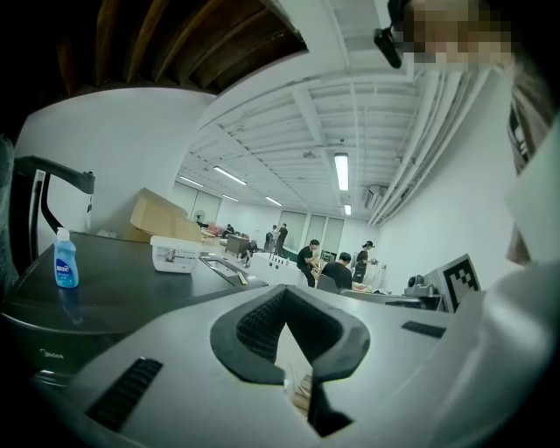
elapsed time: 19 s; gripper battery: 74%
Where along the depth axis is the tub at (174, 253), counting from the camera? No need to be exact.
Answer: about 0.3 m
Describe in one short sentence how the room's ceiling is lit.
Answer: Bright, elongated white light fixtures on the ceiling light the room.
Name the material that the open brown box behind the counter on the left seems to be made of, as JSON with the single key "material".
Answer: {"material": "cardboard"}
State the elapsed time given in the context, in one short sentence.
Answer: The elapsed time is 19 s.
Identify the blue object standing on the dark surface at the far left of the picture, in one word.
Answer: Bottle
